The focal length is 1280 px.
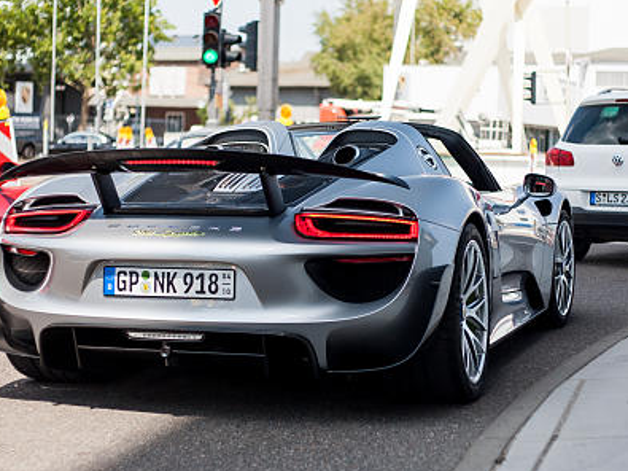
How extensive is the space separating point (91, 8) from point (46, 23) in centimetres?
246

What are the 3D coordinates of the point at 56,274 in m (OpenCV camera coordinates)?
(-1.04, 0.16, 5.16)

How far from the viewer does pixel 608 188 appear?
1179 centimetres

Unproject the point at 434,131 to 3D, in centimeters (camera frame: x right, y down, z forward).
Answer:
(62, -54, 656)

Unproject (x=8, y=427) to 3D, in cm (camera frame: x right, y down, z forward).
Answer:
(-123, 77, 517)

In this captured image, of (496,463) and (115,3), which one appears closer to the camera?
(496,463)

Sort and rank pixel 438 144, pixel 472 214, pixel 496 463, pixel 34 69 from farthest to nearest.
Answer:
pixel 34 69 → pixel 438 144 → pixel 472 214 → pixel 496 463

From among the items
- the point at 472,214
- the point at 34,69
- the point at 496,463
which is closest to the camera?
the point at 496,463

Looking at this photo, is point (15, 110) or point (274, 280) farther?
point (15, 110)

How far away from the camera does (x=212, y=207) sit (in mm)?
5064

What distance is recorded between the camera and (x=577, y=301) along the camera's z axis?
30.8 ft

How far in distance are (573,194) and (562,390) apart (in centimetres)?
657

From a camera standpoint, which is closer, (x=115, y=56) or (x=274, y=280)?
(x=274, y=280)

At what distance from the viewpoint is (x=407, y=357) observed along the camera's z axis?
16.4 ft

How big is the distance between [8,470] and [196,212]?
1.23 meters

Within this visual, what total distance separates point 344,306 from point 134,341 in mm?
851

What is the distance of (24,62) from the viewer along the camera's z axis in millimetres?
71892

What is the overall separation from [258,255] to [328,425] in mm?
818

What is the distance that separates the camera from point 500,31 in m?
43.9

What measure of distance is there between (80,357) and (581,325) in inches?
155

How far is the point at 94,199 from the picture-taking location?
5313 mm

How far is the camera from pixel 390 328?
4922 millimetres

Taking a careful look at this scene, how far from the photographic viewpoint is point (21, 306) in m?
5.23
